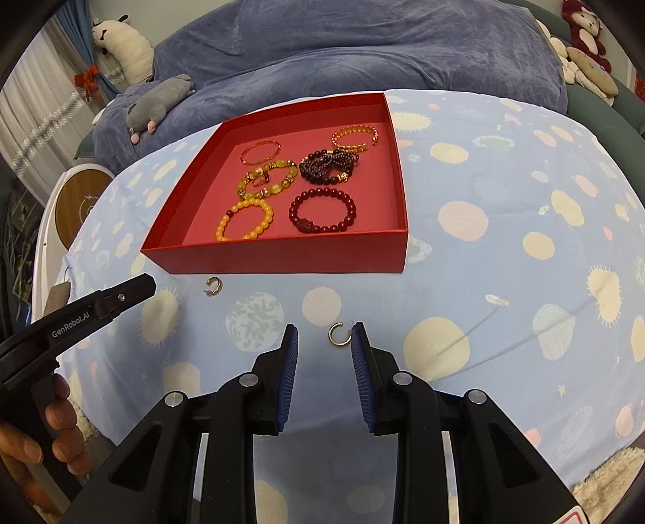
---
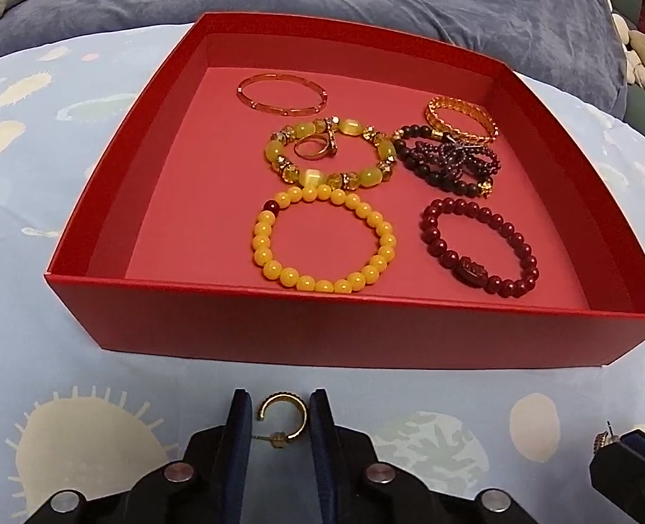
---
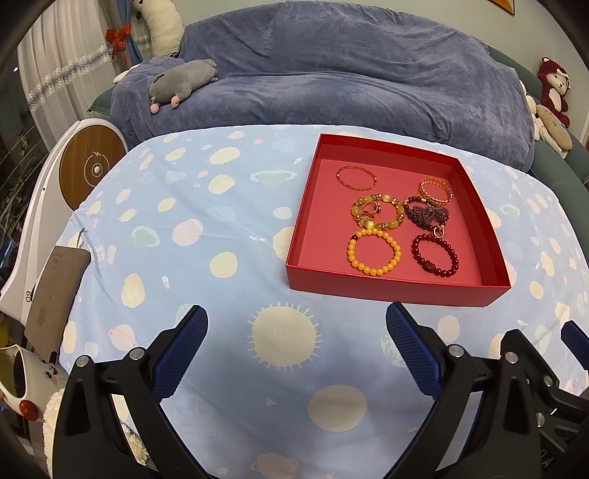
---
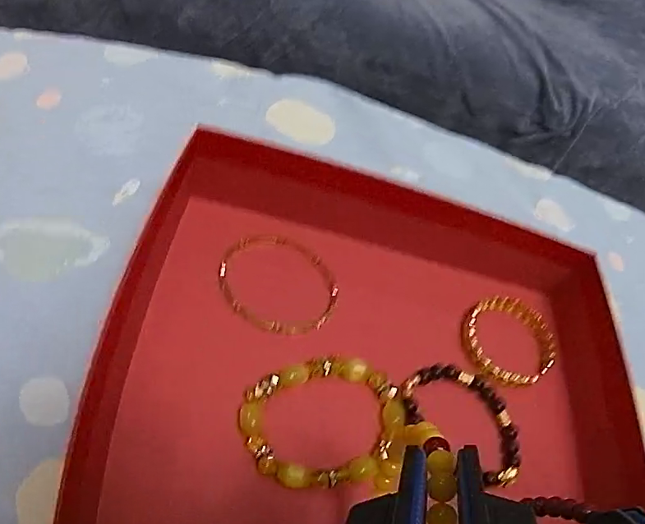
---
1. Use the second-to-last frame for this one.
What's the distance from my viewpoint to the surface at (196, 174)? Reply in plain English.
The range from the camera to the surface at (196, 174) is 36.5 cm.
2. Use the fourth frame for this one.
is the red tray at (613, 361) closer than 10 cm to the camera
Nope
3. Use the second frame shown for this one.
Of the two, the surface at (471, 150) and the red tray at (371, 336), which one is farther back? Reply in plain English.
Between the red tray at (371, 336) and the surface at (471, 150), the one that lies farther from the camera is the surface at (471, 150).
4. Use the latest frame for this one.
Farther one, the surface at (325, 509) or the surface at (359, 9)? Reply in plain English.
Comparing the surface at (325, 509) with the surface at (359, 9), the object at greater depth is the surface at (359, 9).
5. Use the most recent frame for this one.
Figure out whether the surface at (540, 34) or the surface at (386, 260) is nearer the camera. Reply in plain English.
Between the surface at (386, 260) and the surface at (540, 34), the one more in the foreground is the surface at (386, 260).
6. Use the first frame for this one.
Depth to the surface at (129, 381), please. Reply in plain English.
The camera sees the surface at (129, 381) at a depth of 18.3 cm.
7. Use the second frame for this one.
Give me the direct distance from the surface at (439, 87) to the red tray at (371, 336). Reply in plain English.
A string stretched from the surface at (439, 87) to the red tray at (371, 336) would measure 25.4 cm.
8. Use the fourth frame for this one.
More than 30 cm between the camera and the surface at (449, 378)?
Nope
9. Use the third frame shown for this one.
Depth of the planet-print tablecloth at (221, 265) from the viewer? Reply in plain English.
The planet-print tablecloth at (221, 265) sits 24.8 cm from the camera.
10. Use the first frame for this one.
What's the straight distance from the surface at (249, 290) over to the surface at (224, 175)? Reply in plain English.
The surface at (249, 290) and the surface at (224, 175) are 19.6 cm apart.
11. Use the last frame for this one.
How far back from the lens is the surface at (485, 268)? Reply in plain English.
Measured from the camera, the surface at (485, 268) is 29.4 cm away.
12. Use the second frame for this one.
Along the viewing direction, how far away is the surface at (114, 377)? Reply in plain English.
The picture puts the surface at (114, 377) at a depth of 11.6 cm.
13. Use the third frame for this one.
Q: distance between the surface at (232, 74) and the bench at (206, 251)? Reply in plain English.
Straight-line distance, the surface at (232, 74) to the bench at (206, 251): 131.6 cm.
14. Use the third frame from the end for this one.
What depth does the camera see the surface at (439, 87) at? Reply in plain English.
The distance between the lens and the surface at (439, 87) is 28.3 cm.
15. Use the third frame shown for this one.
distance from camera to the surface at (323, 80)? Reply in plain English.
The range from the camera to the surface at (323, 80) is 82.8 cm.
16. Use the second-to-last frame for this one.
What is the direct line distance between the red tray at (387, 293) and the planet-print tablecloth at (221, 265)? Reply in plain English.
The planet-print tablecloth at (221, 265) lies at a distance from the red tray at (387, 293) of about 17.9 cm.
